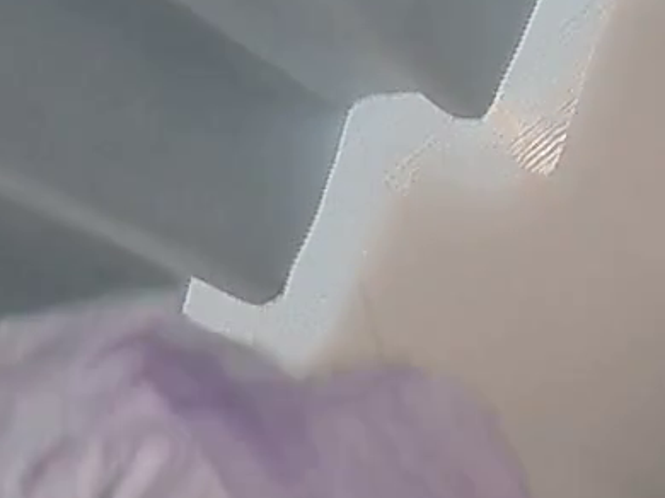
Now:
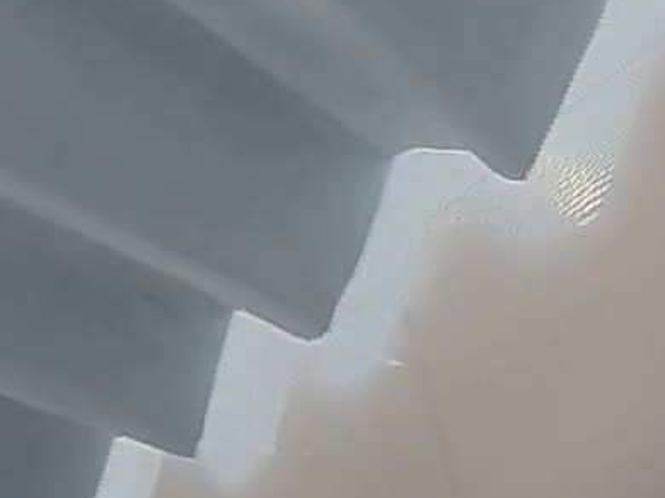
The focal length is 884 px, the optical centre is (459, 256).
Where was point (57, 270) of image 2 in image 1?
out of view
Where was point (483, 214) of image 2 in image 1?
[438, 162]
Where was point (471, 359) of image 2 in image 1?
[429, 321]
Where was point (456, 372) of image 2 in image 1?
[413, 337]
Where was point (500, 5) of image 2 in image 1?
out of view
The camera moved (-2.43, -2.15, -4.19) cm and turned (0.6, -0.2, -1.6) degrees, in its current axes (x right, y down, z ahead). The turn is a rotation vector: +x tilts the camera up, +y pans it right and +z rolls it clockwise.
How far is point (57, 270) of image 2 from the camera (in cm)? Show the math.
Match in image 1: out of view, so can't triangulate
Depth ≈ 56.1 cm
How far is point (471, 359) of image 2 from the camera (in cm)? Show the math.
Match in image 1: (429, 321)
Lens distortion: small
With the camera's turn undone = (429, 321) rotated by (-0.6, 0.2, 1.6) degrees = (430, 329)
Disparity in x = 430 - 471 = -41 px
Pixels from centre = 430 - 459 = -29 px
Depth = (focal length * move right - pixels from centre * move ahead) / disparity = (884 * (-2.43) - (-29) * (-4.19)) / (-41) = (-2148.12 - 121.51) / (-41) = -2269.63 / (-41) = 55.4 cm
